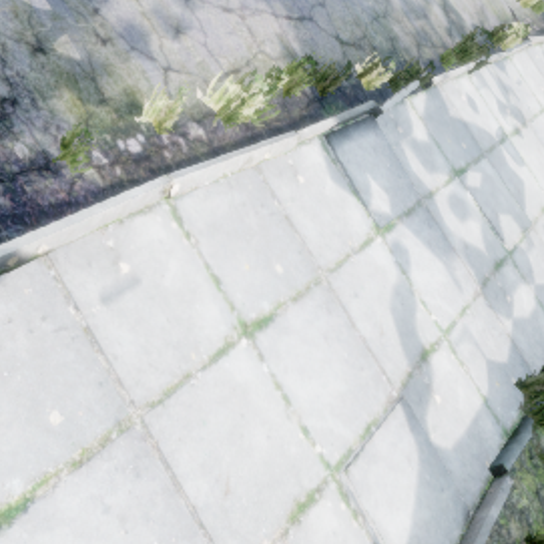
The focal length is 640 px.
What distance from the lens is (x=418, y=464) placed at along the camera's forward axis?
470 centimetres

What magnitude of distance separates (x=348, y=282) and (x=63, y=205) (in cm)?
237

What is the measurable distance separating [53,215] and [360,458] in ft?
8.05

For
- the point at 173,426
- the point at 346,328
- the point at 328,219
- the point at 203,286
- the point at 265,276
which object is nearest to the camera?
the point at 173,426

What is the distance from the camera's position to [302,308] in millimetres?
4550

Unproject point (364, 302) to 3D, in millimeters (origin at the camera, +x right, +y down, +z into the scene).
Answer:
(678, 209, 5080)

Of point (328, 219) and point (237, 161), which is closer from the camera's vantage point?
point (237, 161)

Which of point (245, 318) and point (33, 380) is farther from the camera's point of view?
point (245, 318)

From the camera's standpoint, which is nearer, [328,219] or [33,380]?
[33,380]

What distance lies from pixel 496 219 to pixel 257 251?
151 inches

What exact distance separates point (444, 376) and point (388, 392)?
0.79 metres

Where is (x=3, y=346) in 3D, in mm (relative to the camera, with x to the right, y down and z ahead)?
(-1287, 346, 2957)

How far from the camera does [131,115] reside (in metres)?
4.12

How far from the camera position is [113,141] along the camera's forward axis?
3.92 metres

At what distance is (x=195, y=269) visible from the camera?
3995 millimetres

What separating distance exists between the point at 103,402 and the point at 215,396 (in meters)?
0.73

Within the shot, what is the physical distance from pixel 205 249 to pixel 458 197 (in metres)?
3.73

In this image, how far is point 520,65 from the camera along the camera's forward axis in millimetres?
10407

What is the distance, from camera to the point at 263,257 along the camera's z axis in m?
4.48

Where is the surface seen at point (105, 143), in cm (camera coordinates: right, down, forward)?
(-105, -81, 387)

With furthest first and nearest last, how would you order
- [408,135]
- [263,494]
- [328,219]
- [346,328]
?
[408,135]
[328,219]
[346,328]
[263,494]

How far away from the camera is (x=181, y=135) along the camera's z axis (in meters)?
4.38

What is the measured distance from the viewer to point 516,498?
543cm
